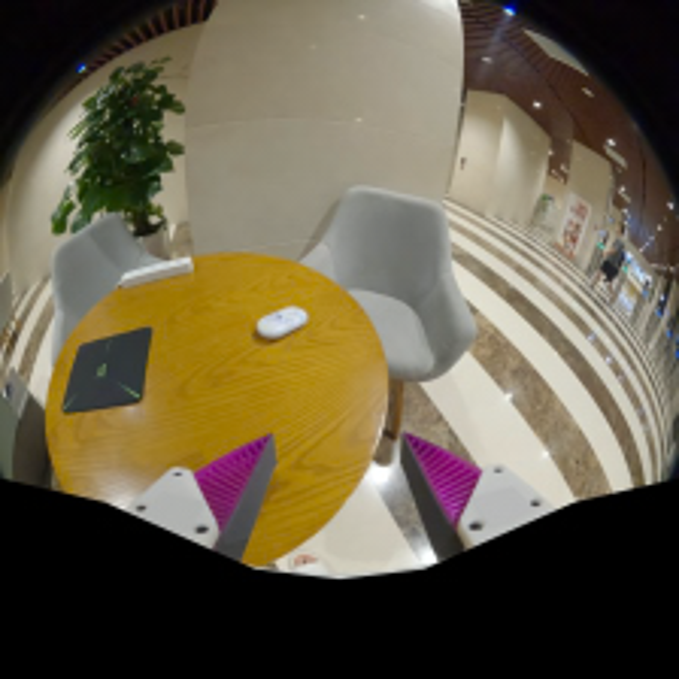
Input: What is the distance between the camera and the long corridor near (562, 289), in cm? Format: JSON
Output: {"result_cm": 309.0}
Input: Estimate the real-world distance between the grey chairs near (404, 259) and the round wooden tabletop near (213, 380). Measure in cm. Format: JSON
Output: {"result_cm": 100.0}
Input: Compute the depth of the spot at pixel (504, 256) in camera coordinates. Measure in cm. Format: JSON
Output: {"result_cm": 347.8}
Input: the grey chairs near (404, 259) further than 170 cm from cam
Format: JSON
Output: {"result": false}
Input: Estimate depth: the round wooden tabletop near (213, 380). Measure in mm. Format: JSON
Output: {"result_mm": 401}
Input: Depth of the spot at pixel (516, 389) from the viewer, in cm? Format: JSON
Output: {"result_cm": 154.4}
